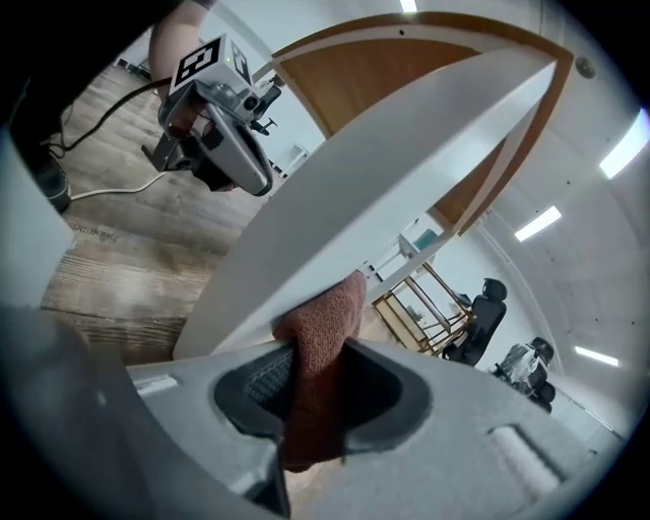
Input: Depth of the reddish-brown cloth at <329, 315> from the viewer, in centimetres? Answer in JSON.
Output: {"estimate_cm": 9.6}
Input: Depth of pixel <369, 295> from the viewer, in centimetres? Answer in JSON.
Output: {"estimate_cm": 72.6}
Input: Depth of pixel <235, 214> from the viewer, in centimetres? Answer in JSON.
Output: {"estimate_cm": 60.9}
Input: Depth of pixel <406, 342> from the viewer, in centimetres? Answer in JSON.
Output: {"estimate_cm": 121.9}
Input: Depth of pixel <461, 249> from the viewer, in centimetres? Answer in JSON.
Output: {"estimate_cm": 305.8}
